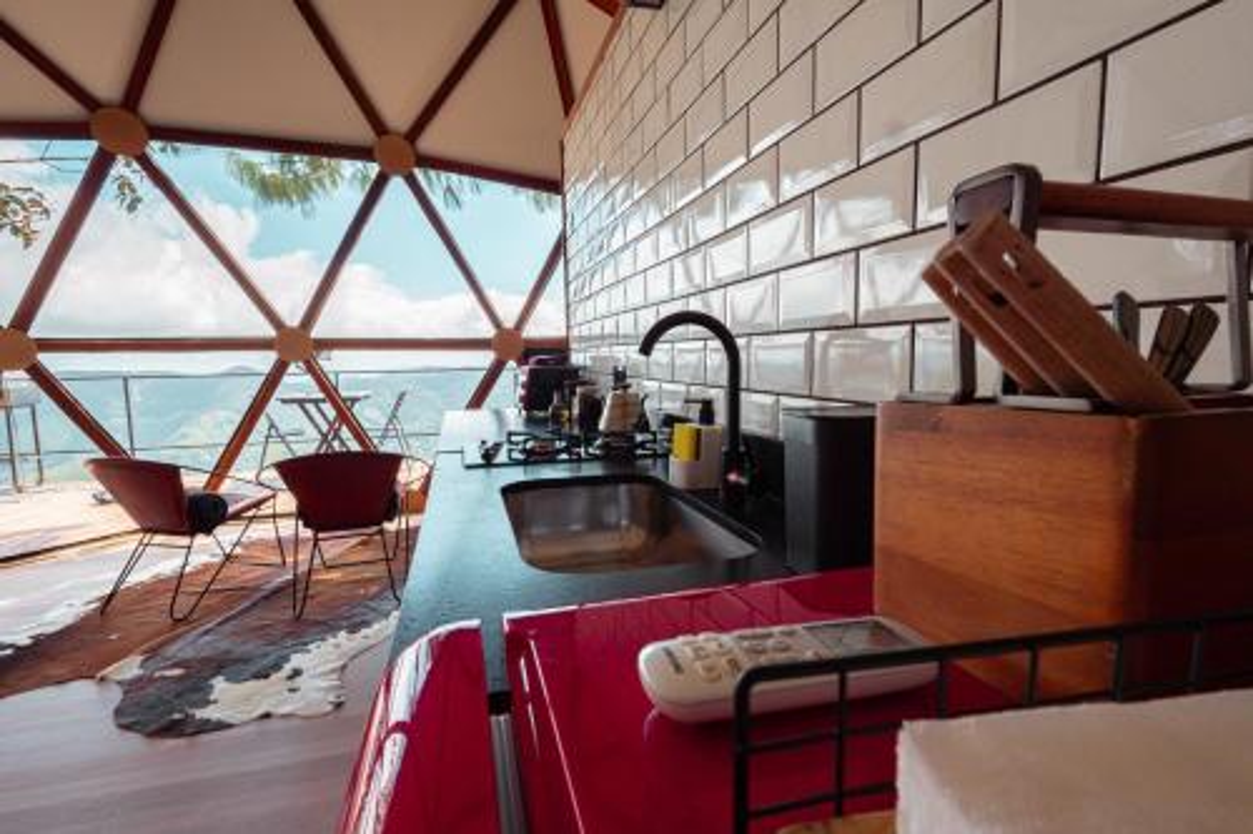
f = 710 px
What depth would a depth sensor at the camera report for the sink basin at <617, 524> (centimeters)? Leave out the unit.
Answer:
100.4
